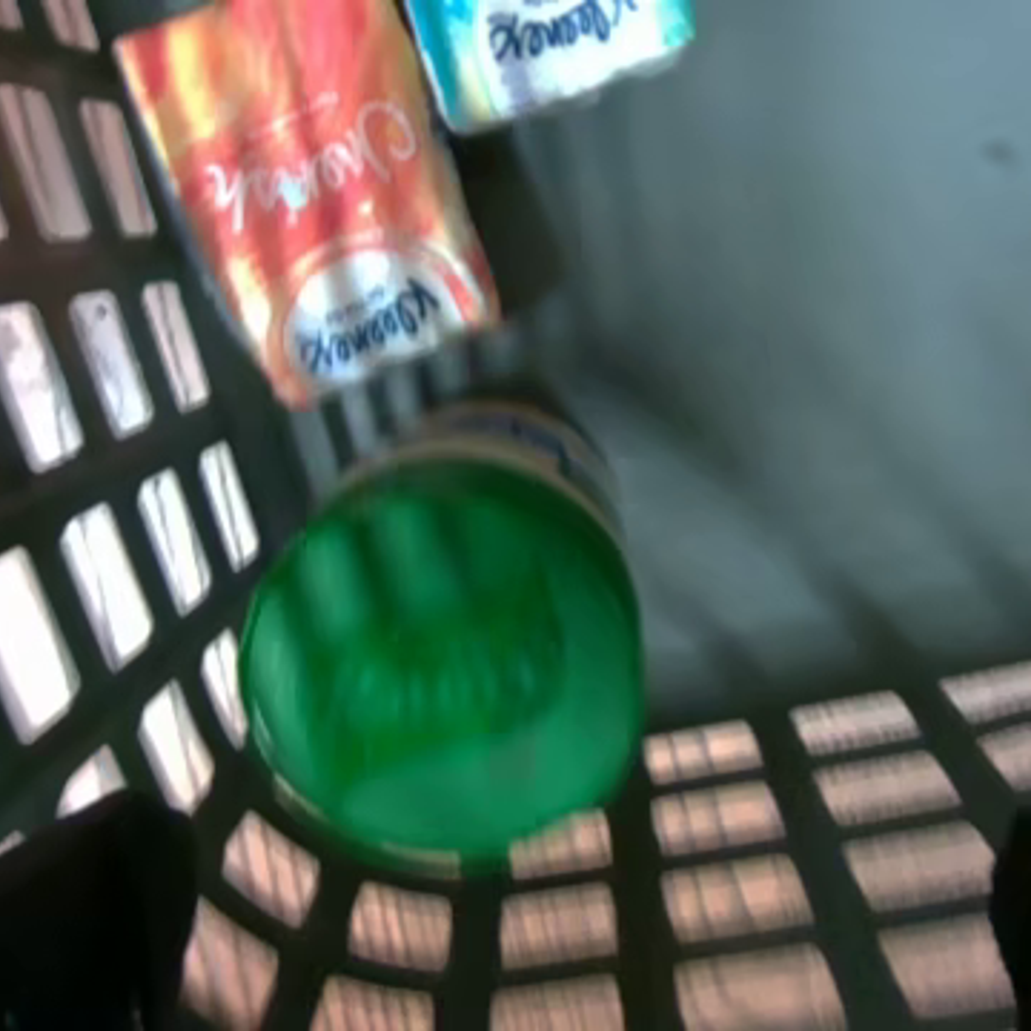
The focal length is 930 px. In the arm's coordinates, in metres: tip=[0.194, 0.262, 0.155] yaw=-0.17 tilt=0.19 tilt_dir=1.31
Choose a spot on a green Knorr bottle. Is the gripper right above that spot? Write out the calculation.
Green Knorr bottle: pixel (445, 660)
Going straight down, the gripper lands at: (574, 643)
Error right in the image ≈ -0.020 m
Error up in the image ≈ -0.002 m
Image right, in the arm's axes = (cos(yaw), sin(yaw)) = (cos(-0.17), sin(-0.17)) = (0.986, -0.169)
Image up, in the arm's axes = (-sin(yaw), cos(yaw)) = (0.169, 0.986)
Move = error right · image right + error up · image up = -0.020 · (0.986, -0.169) + (-0.002) · (0.169, 0.986) = (-0.020, 0.001) m
Target = tip + move = (0.194, 0.262) + (-0.020, 0.001) = (0.174, 0.263) m
Distance to move = √((-0.020)² + 0.001²) = 0.02002 m
Lined up (within 0.02 m)? 0.02002 ≥ 0.02, so no
